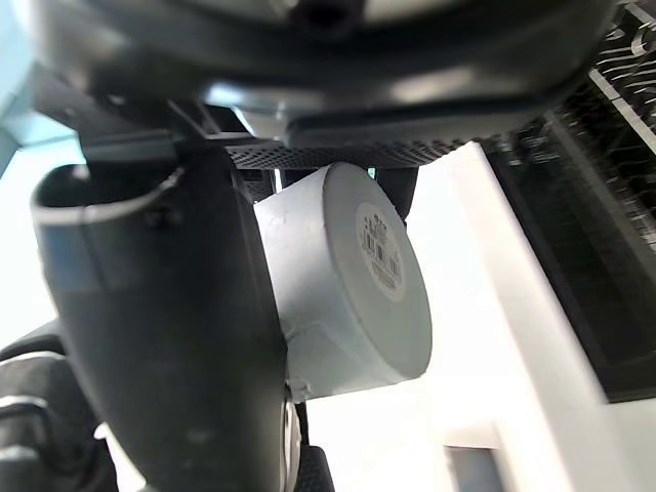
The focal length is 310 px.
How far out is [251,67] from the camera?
44 millimetres

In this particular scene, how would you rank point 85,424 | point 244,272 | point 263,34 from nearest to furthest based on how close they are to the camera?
point 263,34 < point 244,272 < point 85,424

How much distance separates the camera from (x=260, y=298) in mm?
67

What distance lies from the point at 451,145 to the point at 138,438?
9.5 centimetres

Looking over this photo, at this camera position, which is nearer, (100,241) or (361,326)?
(100,241)

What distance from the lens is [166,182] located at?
5.0cm

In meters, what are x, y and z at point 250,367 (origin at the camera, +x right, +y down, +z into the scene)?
(-0.017, 0.024, 0.064)

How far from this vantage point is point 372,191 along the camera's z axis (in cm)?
10.8

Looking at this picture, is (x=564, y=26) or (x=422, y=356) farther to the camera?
(x=422, y=356)

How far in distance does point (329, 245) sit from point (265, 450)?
52 millimetres

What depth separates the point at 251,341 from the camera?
0.209ft

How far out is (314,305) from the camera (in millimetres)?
84

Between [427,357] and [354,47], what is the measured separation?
95 mm

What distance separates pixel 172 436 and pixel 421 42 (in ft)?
0.268

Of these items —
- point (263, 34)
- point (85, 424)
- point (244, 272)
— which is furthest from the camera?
point (85, 424)

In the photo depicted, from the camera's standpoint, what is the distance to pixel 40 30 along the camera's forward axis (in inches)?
1.58

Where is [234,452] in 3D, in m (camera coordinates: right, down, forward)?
(-0.022, 0.044, 0.068)

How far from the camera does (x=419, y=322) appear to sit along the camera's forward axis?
0.356 feet

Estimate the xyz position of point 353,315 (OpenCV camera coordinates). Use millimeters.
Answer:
(5, 17, 83)

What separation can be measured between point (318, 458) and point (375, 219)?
108mm

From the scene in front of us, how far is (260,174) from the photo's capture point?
0.125 m

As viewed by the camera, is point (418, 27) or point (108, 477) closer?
point (418, 27)

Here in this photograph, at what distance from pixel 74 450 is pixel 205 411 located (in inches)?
1.73
